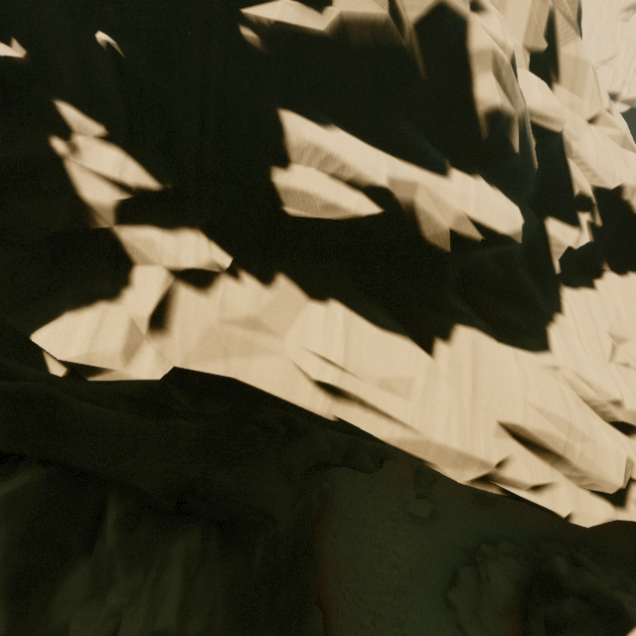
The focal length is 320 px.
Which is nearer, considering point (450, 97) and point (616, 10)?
point (450, 97)

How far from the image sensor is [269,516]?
9930 mm

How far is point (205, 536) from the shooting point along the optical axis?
10.2 meters

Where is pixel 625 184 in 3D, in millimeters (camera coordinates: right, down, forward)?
(9475, -4118, 9797)

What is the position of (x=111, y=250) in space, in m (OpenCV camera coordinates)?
(-3.93, -1.28, 6.06)

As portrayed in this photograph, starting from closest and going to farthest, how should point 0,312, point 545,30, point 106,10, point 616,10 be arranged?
point 106,10 → point 0,312 → point 545,30 → point 616,10

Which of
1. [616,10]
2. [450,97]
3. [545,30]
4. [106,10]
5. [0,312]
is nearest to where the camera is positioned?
[106,10]

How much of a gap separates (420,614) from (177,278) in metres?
19.9

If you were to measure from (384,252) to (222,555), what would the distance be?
1072cm

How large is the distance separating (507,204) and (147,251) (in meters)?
7.57

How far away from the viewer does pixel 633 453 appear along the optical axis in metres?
8.47

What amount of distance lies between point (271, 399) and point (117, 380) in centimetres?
300

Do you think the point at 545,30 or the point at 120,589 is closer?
the point at 120,589

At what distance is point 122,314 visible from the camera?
5801mm

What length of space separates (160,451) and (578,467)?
11089mm

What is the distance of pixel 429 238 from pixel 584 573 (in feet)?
65.1

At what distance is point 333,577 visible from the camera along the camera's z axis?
635 inches

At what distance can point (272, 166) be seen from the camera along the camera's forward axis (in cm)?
593

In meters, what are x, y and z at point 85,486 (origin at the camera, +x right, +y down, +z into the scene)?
(-6.68, 4.85, 9.16)

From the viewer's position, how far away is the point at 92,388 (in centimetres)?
687

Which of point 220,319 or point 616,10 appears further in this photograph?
point 616,10

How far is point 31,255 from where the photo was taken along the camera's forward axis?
5652 mm

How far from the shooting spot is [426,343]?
291 inches
